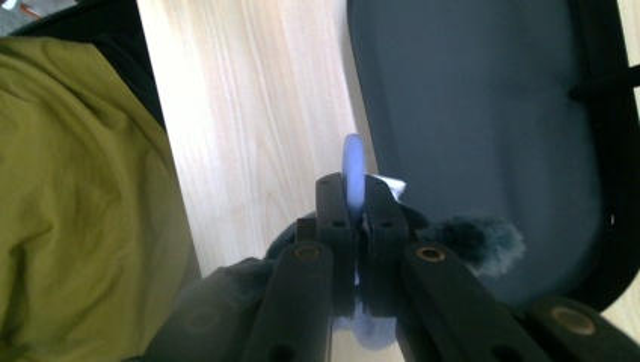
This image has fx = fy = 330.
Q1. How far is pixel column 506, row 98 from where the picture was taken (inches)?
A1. Around 8.9 inches.

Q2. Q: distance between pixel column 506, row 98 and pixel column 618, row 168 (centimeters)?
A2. Around 8.2 centimeters.

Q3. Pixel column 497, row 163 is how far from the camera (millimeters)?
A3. Around 231 millimeters.

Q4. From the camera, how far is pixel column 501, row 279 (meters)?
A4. Around 0.238 meters.

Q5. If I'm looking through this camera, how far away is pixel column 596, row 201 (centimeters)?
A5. Around 22.4 centimeters.

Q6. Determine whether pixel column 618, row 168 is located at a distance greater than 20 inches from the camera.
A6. No.

